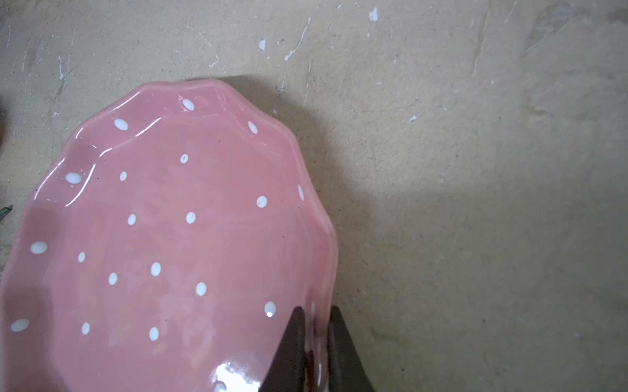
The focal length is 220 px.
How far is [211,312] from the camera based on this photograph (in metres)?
0.111

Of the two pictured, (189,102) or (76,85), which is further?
(76,85)

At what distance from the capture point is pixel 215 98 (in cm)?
12.1

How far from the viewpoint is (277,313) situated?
0.103m

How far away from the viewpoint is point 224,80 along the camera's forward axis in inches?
5.83

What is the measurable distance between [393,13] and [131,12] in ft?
0.694

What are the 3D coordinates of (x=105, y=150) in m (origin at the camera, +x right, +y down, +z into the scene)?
(-0.136, -0.027, 0.143)

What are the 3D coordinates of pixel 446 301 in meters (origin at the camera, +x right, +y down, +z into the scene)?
(0.059, 0.044, 0.097)

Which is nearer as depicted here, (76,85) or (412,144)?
(412,144)

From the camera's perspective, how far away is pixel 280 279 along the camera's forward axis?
0.105 metres

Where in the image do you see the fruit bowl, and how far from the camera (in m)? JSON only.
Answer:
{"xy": [163, 230], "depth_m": 0.126}

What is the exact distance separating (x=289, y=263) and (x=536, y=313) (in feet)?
0.341

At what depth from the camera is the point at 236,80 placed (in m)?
0.145

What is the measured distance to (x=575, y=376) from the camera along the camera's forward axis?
0.083 metres

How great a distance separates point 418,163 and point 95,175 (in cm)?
19.8

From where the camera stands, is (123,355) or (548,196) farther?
(123,355)

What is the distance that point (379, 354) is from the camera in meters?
0.100

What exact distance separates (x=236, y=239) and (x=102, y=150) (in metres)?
0.113
